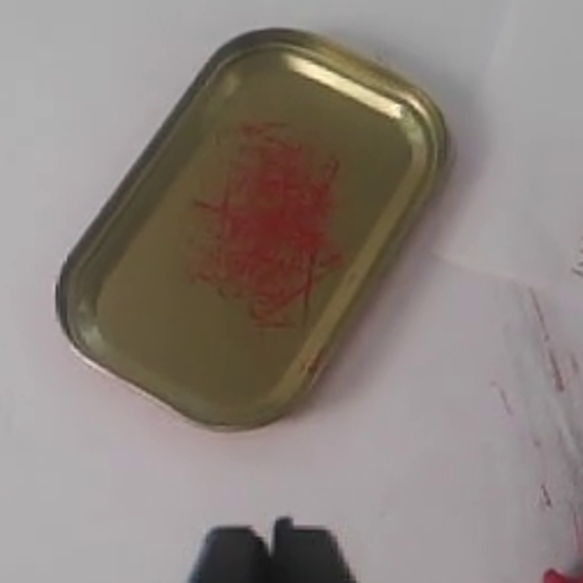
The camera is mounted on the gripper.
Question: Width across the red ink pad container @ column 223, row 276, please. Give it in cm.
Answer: 9 cm

